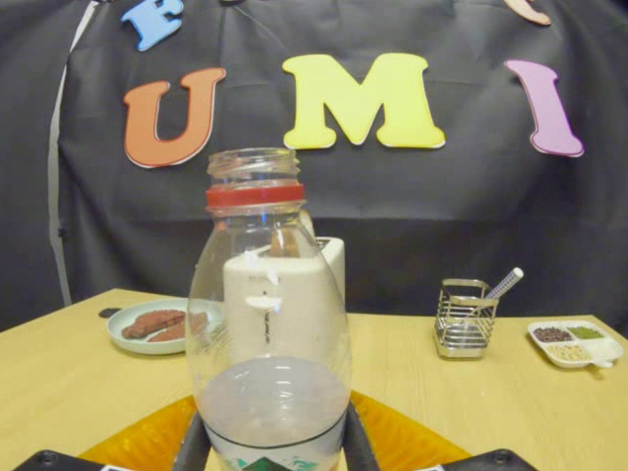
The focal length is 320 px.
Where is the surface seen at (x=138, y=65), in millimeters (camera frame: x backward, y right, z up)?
(-811, -535, 667)

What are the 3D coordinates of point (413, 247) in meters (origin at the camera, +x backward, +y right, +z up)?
(-0.650, 0.207, -0.025)

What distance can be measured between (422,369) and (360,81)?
672 millimetres

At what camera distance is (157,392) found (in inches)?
12.58

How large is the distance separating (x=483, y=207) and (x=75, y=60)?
4.692 ft

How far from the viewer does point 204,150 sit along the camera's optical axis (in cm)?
75.0

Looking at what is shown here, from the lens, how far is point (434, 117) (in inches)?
24.93

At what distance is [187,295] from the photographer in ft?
2.532

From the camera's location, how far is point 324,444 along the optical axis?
10.2 cm

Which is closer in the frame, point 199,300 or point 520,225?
point 199,300

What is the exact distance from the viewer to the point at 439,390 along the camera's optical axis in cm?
33.3

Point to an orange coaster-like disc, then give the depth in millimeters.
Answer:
(136, 443), 79 millimeters

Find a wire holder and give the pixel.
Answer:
[463, 319]

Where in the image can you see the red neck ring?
(255, 196)

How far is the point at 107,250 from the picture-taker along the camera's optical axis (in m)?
0.831

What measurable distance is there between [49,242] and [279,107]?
33.22 inches

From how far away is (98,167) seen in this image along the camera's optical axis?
0.821 meters

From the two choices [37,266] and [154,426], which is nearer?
[154,426]

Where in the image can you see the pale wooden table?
(7,401)

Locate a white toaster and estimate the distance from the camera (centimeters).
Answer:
[291,296], 10.1 centimeters

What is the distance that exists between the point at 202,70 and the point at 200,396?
924 millimetres

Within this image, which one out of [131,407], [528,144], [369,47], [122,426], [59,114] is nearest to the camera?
[122,426]
